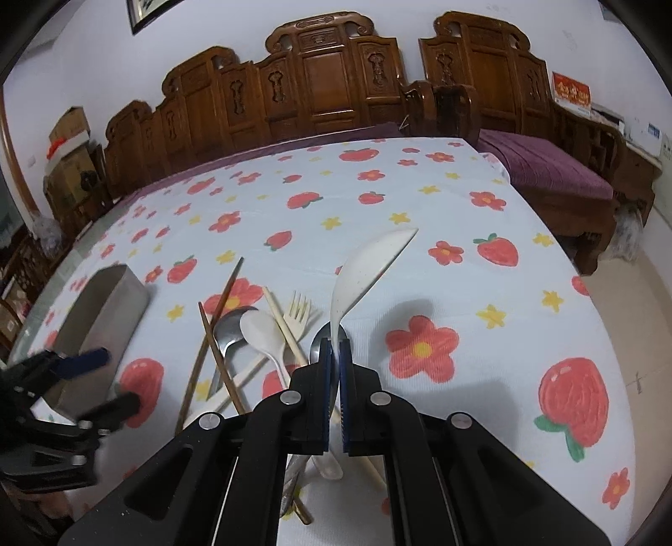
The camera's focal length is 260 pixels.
The spot at pixel x=471, y=103 from the spot at pixel x=428, y=300, distance in inches? Return JSON. Answer: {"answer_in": 24}
If I'm looking through this camera, how far away is the spot at pixel x=471, y=103 in inches? Return JSON. Answer: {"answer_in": 19}
whether the spot at pixel x=336, y=225 is farther from the viewer than the spot at pixel x=415, y=292
Return JSON. Answer: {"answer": true}
I'm trying to figure out how much farther back the spot at pixel x=228, y=153 is than the spot at pixel x=428, y=300. Any idea in inches? Return JSON. Answer: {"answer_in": 38}
Tell me the depth offset from the spot at pixel x=387, y=328 to the spot at pixel x=331, y=119. Report lengths in inches. Return JSON. Answer: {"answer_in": 32}
